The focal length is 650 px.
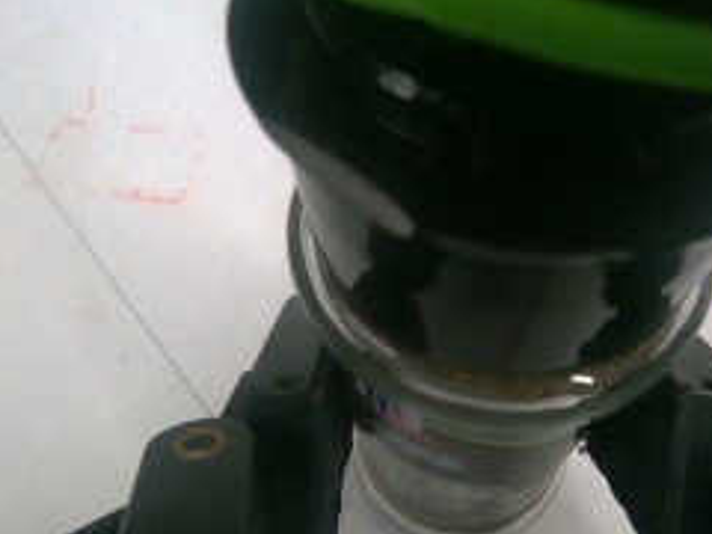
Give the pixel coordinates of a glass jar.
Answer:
(526,212)

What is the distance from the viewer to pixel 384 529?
0.121 meters

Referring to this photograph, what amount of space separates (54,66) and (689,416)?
0.643ft

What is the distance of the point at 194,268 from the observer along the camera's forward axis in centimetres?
15.7

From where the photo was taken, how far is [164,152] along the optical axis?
0.177m

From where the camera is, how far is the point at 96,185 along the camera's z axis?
173mm

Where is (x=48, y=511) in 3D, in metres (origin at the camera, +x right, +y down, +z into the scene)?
(-0.060, 0.048, 0.129)

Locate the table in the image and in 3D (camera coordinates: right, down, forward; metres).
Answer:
(132,158), at (-0.059, -0.028, 0.177)

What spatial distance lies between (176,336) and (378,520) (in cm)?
6.1

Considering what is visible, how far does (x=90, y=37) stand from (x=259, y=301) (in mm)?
110

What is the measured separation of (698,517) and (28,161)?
17.7 centimetres

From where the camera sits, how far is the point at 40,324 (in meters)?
0.152

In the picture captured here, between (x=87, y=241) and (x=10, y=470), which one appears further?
(x=87, y=241)

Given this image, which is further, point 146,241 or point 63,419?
point 146,241

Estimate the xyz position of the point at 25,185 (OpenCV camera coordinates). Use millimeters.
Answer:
(-85, -21, 175)

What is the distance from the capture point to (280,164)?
0.565 ft

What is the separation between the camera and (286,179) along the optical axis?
6.67 inches

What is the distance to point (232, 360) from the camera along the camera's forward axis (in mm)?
143

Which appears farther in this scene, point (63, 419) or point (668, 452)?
point (63, 419)
